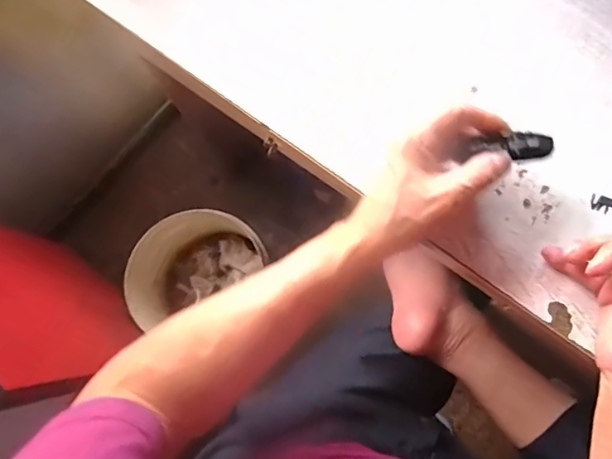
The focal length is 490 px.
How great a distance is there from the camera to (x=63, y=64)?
3.657 feet

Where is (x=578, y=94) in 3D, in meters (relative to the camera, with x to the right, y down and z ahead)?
(0.251, -0.125, 0.415)

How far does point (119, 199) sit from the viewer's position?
126.6 cm

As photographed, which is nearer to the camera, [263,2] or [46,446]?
[46,446]

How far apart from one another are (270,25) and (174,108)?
81.9cm

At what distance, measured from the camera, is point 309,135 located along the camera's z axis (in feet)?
1.415

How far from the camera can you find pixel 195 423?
1.261 ft

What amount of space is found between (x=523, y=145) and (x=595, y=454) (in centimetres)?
22.4

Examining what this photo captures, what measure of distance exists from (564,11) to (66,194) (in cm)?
114.4

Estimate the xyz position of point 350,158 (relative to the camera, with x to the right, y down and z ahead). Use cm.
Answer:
(4.1, -6.3, 42.5)

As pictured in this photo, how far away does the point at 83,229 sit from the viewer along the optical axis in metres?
1.255

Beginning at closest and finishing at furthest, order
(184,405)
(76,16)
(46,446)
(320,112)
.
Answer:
1. (46,446)
2. (184,405)
3. (320,112)
4. (76,16)

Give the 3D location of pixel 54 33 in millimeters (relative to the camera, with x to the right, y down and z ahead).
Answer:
(-511, -406, 1061)

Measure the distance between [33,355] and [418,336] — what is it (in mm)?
486

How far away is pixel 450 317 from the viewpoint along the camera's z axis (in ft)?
1.791

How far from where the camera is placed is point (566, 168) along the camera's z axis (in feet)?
1.307

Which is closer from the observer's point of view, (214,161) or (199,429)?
(199,429)

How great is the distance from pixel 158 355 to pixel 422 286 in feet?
0.988

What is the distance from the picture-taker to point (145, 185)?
1.265 meters

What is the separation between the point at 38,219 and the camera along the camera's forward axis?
122.4 centimetres

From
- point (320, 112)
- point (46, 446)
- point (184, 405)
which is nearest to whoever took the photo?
point (46, 446)

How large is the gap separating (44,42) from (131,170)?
0.326 m
